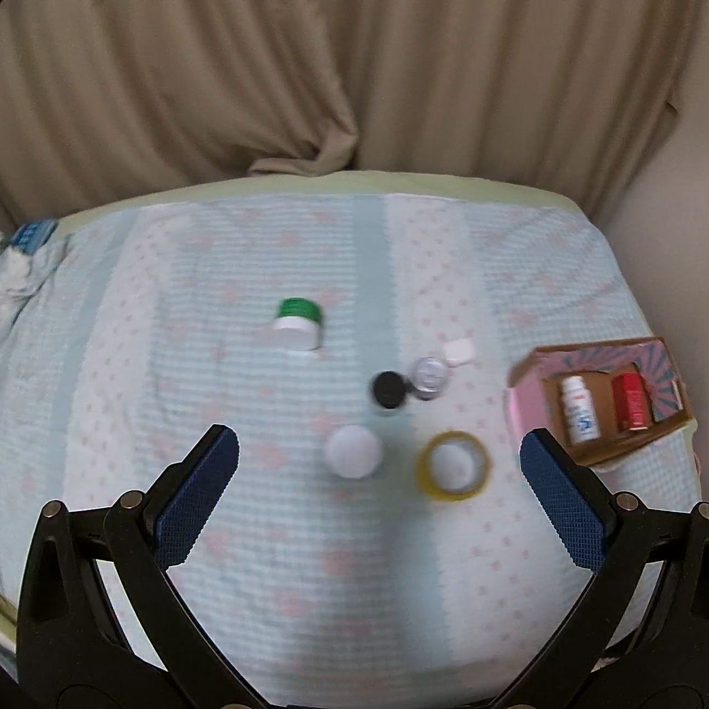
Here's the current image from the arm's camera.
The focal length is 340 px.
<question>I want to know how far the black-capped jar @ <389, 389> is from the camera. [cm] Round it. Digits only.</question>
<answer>45</answer>
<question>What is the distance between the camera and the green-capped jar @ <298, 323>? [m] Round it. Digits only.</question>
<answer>0.47</answer>
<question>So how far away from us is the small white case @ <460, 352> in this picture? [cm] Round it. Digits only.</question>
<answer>53</answer>
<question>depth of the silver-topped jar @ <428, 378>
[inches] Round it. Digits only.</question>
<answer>19</answer>
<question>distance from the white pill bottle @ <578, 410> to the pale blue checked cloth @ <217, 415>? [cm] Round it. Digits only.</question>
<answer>54</answer>
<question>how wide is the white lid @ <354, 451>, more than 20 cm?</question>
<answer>no</answer>
